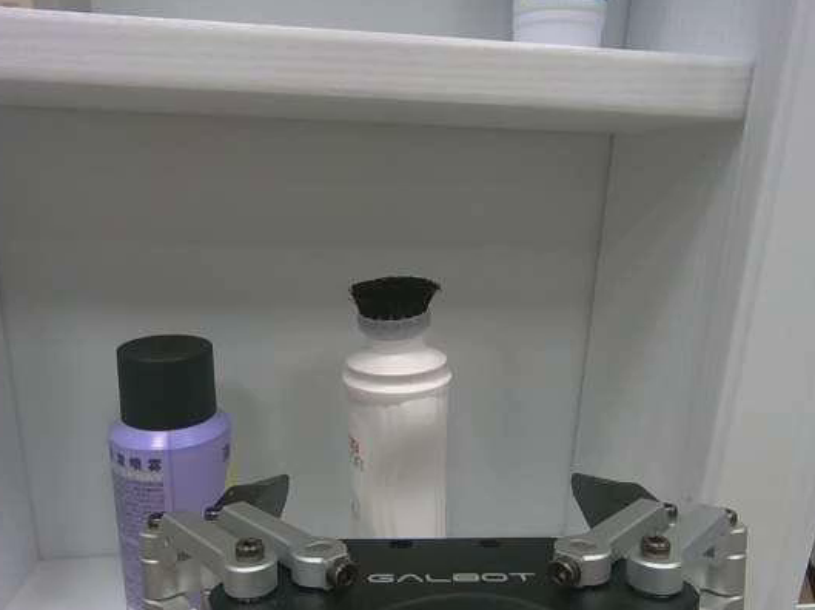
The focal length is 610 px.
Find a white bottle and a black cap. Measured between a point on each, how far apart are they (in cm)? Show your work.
White bottle: pixel (395, 381), depth: about 20.9 cm
Black cap: pixel (167, 381), depth: about 21.4 cm
Difference across the image: about 8.1 cm
Depth difference = 21.4 - 20.9 = 0.5 cm
Straight-line distance = sqrt(difference across the image^2 + depth difference^2) = sqrt(8.1^2 + 0.5^2) = 8.1 cm
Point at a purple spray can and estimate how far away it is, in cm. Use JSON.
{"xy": [170, 438], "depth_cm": 21.6}
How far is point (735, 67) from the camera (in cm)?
17.7
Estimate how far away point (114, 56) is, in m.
0.159
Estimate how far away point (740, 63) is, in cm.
17.7
